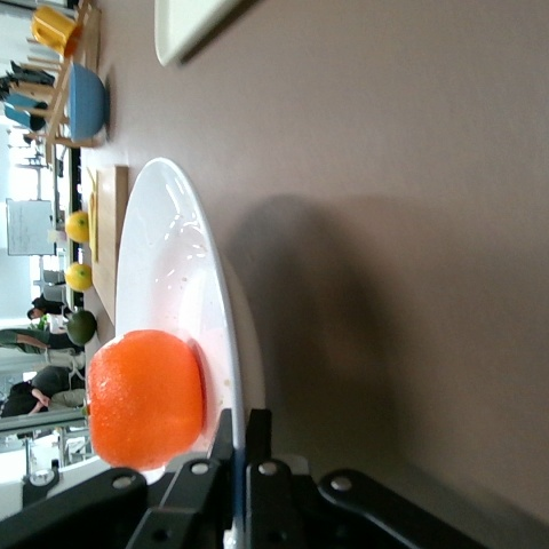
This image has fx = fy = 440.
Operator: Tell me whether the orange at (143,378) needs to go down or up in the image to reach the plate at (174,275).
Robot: Up
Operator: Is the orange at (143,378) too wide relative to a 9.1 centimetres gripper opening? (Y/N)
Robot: N
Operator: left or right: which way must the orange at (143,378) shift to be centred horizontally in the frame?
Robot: Right
